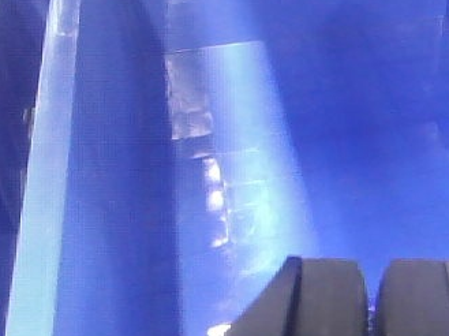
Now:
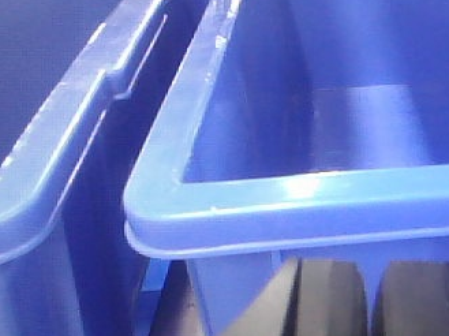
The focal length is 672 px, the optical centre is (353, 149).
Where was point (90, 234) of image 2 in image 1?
out of view
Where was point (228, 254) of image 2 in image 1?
out of view
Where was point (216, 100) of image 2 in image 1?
[67, 250]
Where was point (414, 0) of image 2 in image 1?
out of view
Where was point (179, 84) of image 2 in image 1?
[26, 240]
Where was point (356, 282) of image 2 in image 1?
on the gripper
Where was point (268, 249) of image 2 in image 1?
out of view
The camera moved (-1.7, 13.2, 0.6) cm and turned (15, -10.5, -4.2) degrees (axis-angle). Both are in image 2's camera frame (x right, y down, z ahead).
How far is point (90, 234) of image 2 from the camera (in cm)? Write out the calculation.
Match in image 1: out of view, so can't triangulate
Estimated depth ≈ 28.6 cm
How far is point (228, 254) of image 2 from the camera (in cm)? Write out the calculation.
Match in image 1: out of view, so can't triangulate
Estimated depth ≈ 20.6 cm
